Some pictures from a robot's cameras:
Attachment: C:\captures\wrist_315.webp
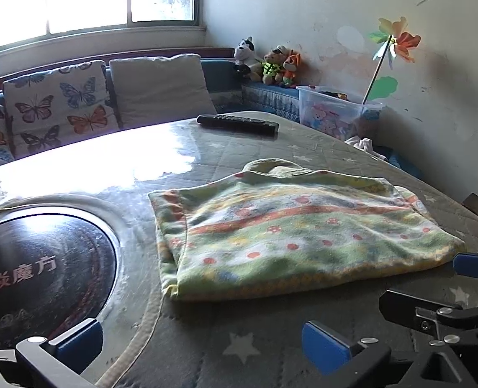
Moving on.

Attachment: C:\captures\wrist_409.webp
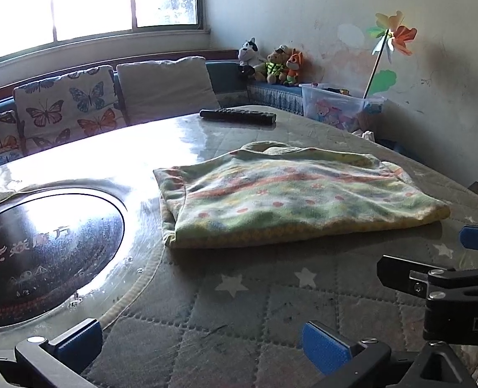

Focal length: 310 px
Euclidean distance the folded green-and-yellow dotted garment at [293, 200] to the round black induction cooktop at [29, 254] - 10.3 inches
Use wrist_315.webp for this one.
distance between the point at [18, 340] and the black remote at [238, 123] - 20.9 inches
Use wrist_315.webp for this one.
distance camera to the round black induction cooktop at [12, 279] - 8.5 inches
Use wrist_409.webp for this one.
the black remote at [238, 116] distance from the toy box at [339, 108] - 42.1 inches
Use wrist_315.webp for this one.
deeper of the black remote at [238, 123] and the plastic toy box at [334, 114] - The plastic toy box
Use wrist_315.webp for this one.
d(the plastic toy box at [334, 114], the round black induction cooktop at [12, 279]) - 61.4 inches
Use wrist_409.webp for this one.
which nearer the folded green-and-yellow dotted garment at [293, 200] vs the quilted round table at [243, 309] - The quilted round table
